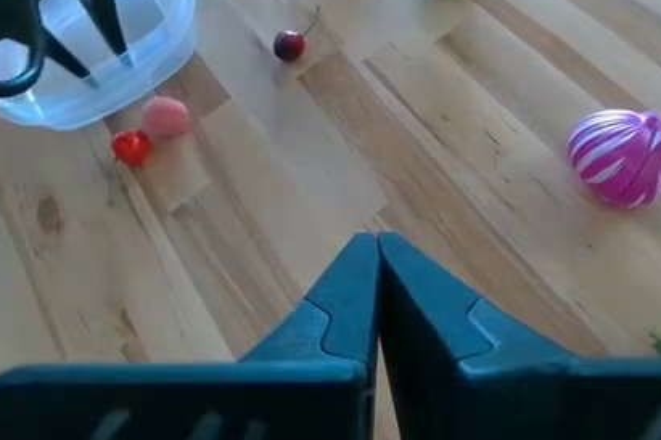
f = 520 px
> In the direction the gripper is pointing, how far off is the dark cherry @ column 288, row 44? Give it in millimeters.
Approx. 295 millimeters.
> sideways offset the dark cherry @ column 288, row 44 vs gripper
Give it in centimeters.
Should be 3.9 centimeters to the left.
